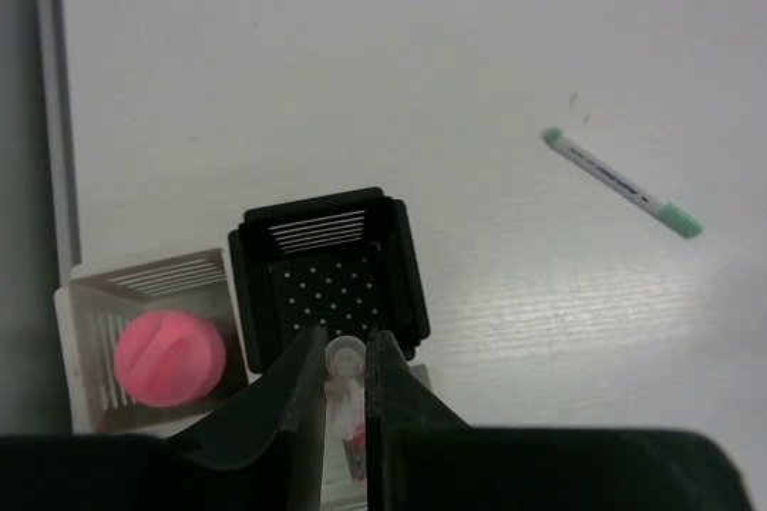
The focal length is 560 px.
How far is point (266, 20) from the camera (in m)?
0.396
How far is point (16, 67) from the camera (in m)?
0.489
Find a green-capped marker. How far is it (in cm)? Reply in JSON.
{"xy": [622, 180], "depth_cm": 38.1}
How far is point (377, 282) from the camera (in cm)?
36.9
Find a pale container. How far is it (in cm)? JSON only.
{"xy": [83, 313], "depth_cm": 26.5}
